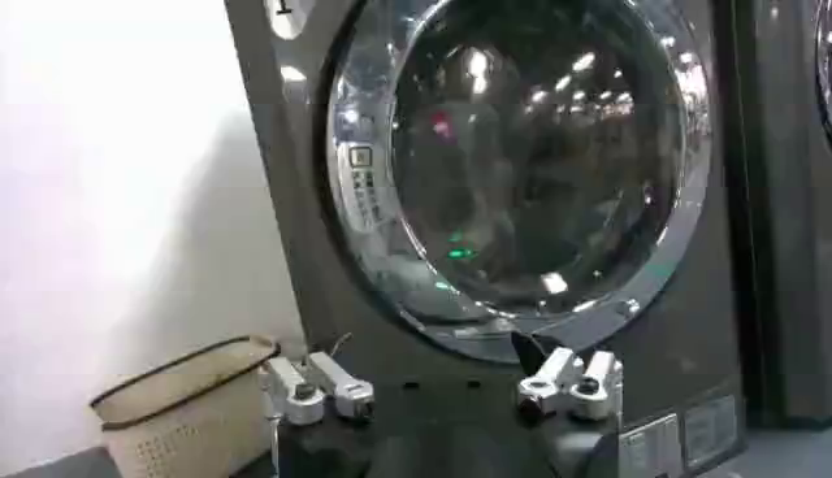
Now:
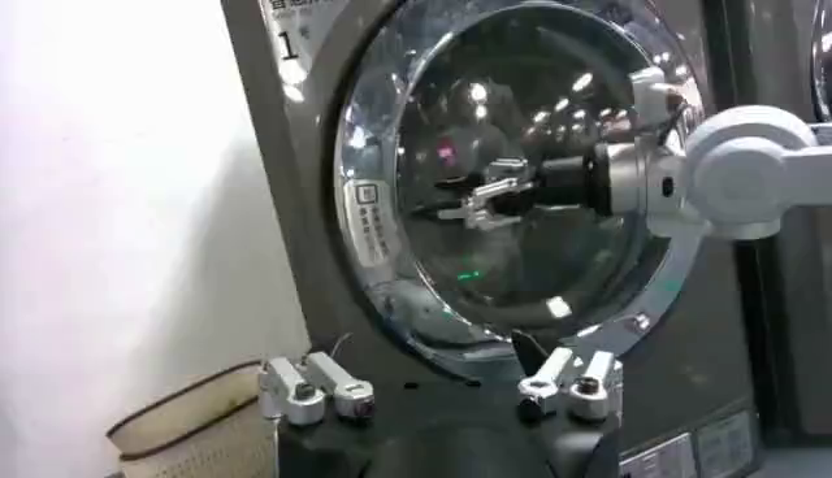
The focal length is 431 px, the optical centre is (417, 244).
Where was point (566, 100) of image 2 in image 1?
[566, 79]
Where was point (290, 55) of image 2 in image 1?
[284, 9]
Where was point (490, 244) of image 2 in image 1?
[486, 222]
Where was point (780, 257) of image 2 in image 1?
[775, 247]
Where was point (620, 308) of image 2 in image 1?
[615, 287]
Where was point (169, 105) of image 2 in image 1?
[161, 73]
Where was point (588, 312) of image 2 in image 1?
[583, 289]
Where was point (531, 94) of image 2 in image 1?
[531, 69]
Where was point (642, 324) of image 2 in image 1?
[632, 307]
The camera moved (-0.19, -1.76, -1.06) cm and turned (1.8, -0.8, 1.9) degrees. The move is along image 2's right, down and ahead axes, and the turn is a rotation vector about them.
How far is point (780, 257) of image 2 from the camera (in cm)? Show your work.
In image 1: (775, 247)
Lens distortion: small
Corrected for the turn = (775, 247) rotated by (-1.8, 0.8, -1.9) degrees = (786, 249)
Shift in y = 249 - 257 = -8 px, too small to triangulate
Depth by eye ≈ 72.2 cm
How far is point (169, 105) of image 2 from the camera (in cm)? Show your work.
In image 1: (161, 73)
Lens distortion: small
Corrected for the turn = (161, 73) rotated by (-1.8, 0.8, -1.9) degrees = (167, 98)
Shift in y = 98 - 105 = -7 px, too small to triangulate
Depth by eye ≈ 122.9 cm
